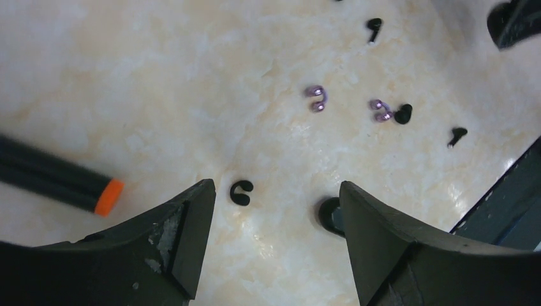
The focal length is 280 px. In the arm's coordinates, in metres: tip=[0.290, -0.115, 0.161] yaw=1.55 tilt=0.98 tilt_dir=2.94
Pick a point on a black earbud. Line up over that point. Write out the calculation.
Black earbud: at (241, 199)
Spot straight below the gripper: (241, 182)
Error right in the image ~ 0.000 m
Error up in the image ~ -0.017 m
Image right, in the arm's axes = (cos(yaw), sin(yaw)) = (cos(1.55), sin(1.55)) = (0.021, 1.000)
Image up, in the arm's axes = (-sin(yaw), cos(yaw)) = (-1.000, 0.021)
Move = error right * image right + error up * image up = 0.000 * (0.021, 1.000) + (-0.017) * (-1.000, 0.021) = (0.017, 0.000) m
Target = tip + move = (0.290, -0.115) + (0.017, 0.000) = (0.307, -0.115) m
Distance to move = sqrt(0.017**2 + 0.000**2) = 0.017 m
Lined up already (within 0.02 m)? 0.017 < 0.02, so yes
